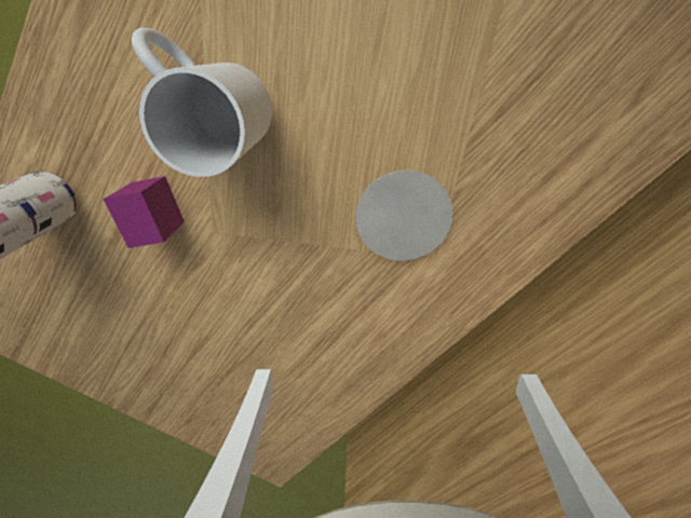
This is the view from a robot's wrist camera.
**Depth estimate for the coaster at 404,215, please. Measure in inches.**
approximately 15.4 in

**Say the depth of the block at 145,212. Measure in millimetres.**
approximately 354 mm

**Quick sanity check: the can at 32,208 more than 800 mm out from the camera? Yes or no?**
no

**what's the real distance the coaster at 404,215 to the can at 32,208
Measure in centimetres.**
approximately 34.1 cm

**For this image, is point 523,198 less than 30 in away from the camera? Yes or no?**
yes

